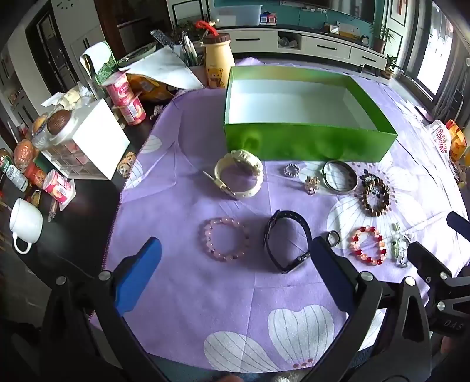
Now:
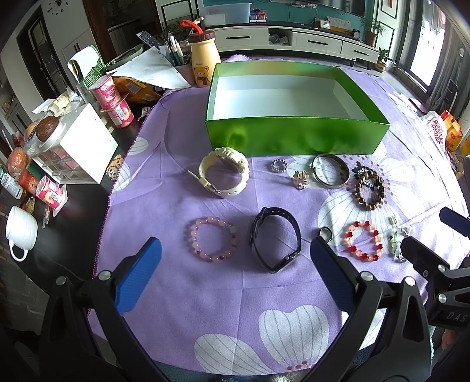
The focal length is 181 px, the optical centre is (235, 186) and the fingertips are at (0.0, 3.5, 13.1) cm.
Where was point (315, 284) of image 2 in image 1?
[322, 285]
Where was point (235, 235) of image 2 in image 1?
[249, 236]
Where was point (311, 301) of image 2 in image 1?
[318, 301]
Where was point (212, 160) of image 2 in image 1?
[227, 163]
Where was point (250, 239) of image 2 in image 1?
[264, 240]
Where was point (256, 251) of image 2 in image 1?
[268, 252]
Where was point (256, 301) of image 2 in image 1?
[266, 300]
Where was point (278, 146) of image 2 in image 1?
[290, 152]
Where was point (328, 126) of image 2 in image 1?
[338, 134]
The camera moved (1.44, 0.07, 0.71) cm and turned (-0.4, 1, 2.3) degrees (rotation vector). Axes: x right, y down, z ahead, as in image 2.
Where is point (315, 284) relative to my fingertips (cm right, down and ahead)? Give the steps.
In image 1: (322, 285)
Lens distortion: too large to triangulate
Depth by eye ~ 16.5 cm
Right of the camera ~ 8.9 cm
Down from the camera ~ 11.0 cm
Offset = (right, down, depth) - fingertips = (8.9, 11.0, 16.5) - (0.0, 3.5, 13.1) = (8.9, 7.5, 3.4) cm
Between the fingers? no
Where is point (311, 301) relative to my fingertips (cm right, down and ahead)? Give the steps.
In image 1: (318, 301)
Lens distortion: too large to triangulate
Depth by eye ~ 15.6 cm
Right of the camera ~ 8.4 cm
Down from the camera ~ 12.6 cm
Offset = (right, down, depth) - fingertips = (8.4, 12.6, 15.6) - (0.0, 3.5, 13.1) = (8.4, 9.1, 2.5) cm
Between the fingers? no
